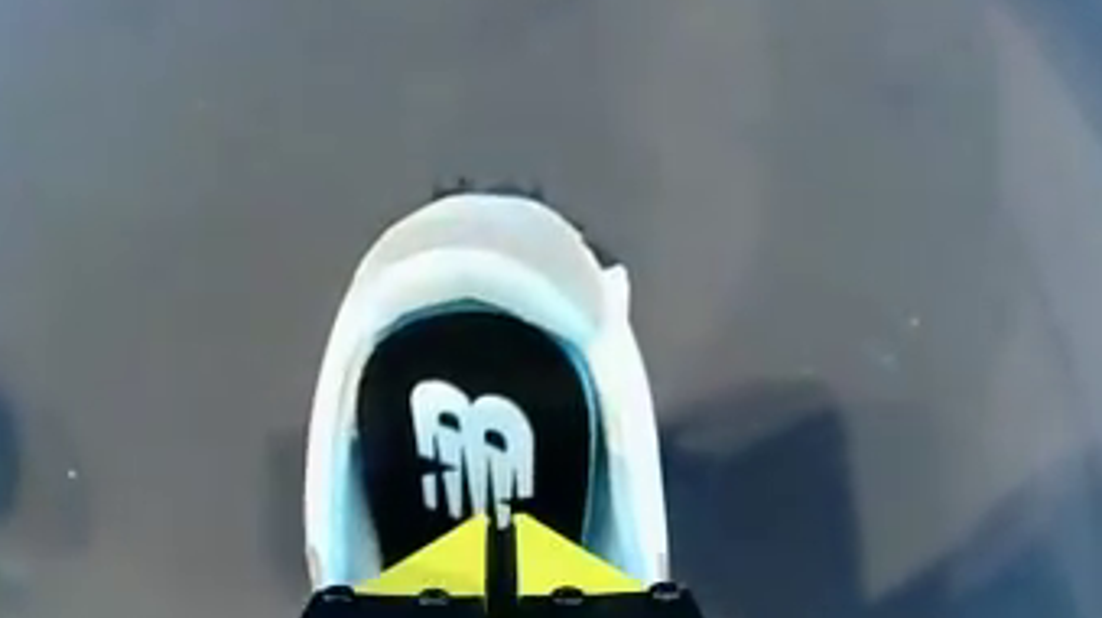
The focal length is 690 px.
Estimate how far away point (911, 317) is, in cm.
24.3
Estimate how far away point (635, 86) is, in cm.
25.9
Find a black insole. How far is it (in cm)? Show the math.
Position in the image: (505, 437)
Opposite edges: (363, 445), (592, 417)
Span in pixels = √((592 - 363)² + (445 - 417)²) = 231 px
Real span ≈ 5.6 cm
Depth = focal length · real span / span in pixels = 690 · 5.6 / 231 = 16.7 cm
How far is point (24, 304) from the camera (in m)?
0.253
